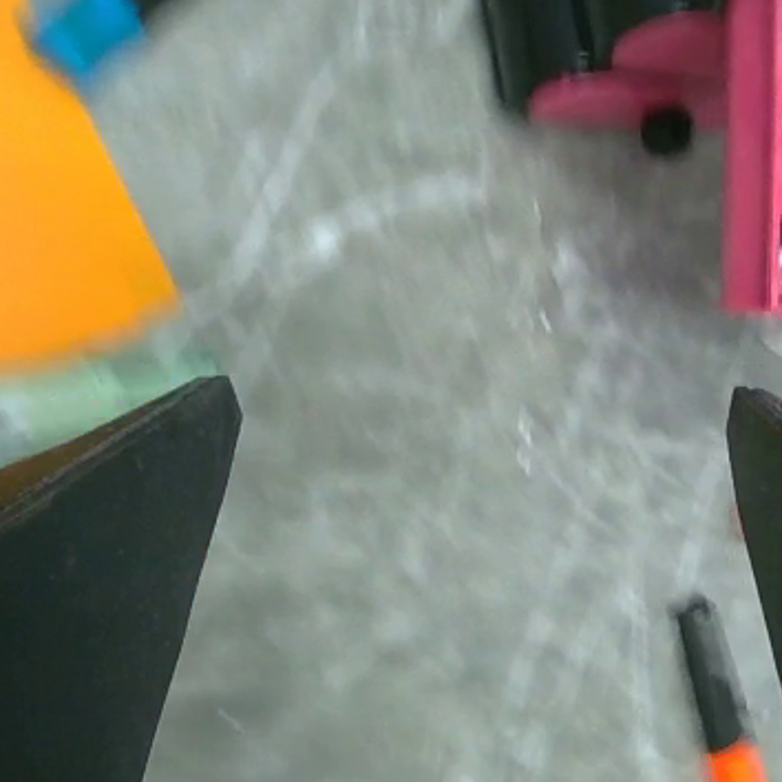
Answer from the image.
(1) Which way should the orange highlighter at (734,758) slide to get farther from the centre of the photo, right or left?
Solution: right
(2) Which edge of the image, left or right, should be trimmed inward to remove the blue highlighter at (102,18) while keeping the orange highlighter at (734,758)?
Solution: left
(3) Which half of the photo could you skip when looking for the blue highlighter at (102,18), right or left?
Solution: right
